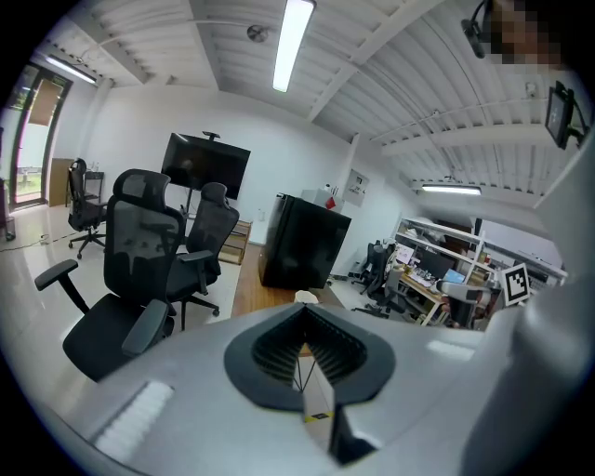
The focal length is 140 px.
[request] What's the distance from my viewpoint to the spot at pixel [323, 244]?
[reply] About 0.72 m
[request] I need the actual distance from the spot at pixel [418, 251] to the spot at pixel [208, 129], not the on-screen one.
[reply] About 5.09 m
[request] If I drew a straight line from the spot at pixel [368, 210] to the spot at pixel [317, 251], how long would it be?
[reply] About 2.32 m
[request] Need depth of the spot at pixel [180, 251] from the camera.
[reply] About 1.78 m
[request] If I'm looking through this camera, how far away is the spot at pixel [410, 165]?
[reply] About 2.32 m
[request] How far does the camera sit from the spot at pixel [418, 251]?
[reply] About 2.96 m
[request] Determine whether the spot at pixel [208, 129] is positioned farther from the camera than the spot at pixel [317, 251].
[reply] Yes
[request] How far is the spot at pixel [368, 210] from where the picture was taken?
[reply] About 2.58 m
